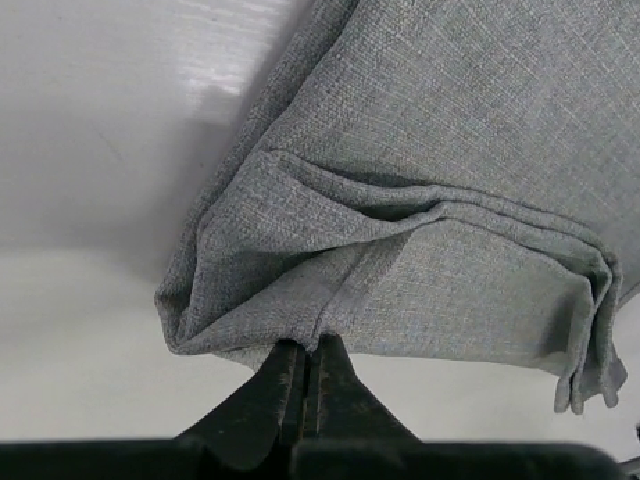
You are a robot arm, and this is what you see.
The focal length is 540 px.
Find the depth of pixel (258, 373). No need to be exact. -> Around 0.11 metres
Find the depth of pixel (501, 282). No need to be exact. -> Around 0.22 metres
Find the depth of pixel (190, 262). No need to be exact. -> Around 0.16 metres
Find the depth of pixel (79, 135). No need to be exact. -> Around 0.13 metres
